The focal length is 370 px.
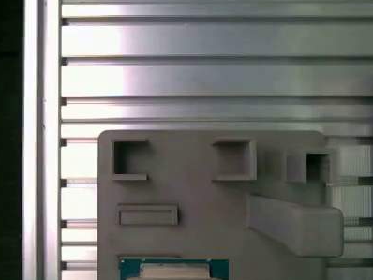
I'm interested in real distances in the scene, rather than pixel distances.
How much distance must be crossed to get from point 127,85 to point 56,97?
0.070 meters

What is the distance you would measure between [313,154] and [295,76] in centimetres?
8.8

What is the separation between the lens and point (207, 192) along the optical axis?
0.354 meters

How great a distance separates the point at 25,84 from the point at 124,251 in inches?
7.43

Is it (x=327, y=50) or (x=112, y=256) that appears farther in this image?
(x=327, y=50)

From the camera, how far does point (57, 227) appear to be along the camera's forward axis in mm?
346

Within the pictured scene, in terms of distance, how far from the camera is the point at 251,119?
372mm

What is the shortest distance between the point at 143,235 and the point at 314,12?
27.6 centimetres

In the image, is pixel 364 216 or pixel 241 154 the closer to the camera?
pixel 241 154

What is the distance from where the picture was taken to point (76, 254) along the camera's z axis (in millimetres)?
346

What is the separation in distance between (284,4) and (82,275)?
1.083ft

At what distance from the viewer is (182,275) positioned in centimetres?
15.0

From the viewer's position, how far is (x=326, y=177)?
1.097ft

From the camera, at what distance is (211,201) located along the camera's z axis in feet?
1.162

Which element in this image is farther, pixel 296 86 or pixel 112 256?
pixel 296 86

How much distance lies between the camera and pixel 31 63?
0.355 meters

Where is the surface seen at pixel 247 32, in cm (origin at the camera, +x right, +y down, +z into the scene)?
(5.9, -10.6, 37.9)

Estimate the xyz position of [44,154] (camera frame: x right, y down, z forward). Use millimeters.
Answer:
(-139, 14, 353)

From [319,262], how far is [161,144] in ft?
0.616

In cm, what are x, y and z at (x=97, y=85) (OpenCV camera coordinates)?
(-8.8, -5.3, 36.2)

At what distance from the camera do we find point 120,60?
0.366 metres
